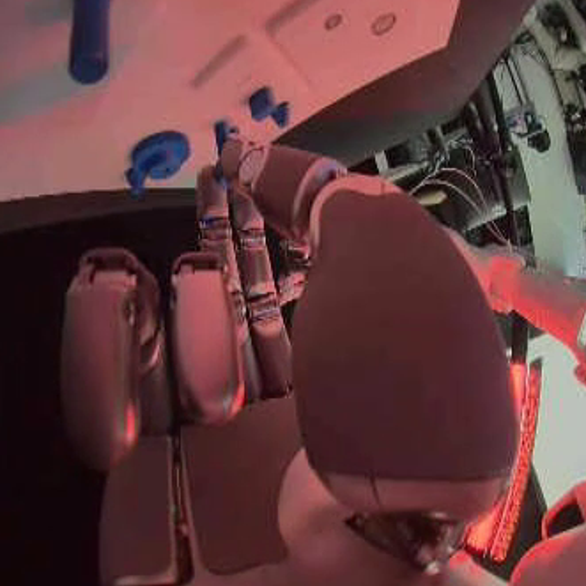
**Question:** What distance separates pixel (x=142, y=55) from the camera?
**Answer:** 0.099 m

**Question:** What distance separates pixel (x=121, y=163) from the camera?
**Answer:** 0.189 m

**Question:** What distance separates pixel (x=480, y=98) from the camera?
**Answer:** 0.414 m

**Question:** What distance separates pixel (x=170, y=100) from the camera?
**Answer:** 0.150 m

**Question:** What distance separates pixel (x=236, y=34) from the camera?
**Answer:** 0.117 m

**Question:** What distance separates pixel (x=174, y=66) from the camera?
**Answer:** 0.121 m

